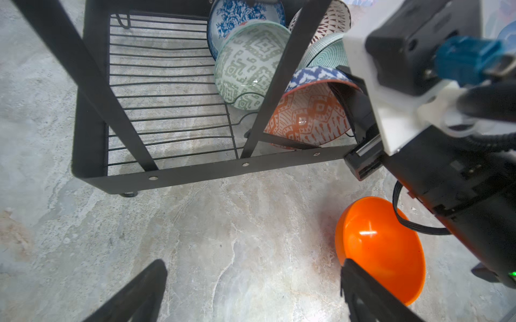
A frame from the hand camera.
Query: If x were measured leftward from the right edge, which of the dish rack at (156, 122) and the image centre would have the higher x, the object or the centre?
[A] the centre [B] the object
Result: B
Query: Would the dish rack at (156, 122) get closer to the centre if the camera's view shifted left?
[A] yes [B] no
Result: A
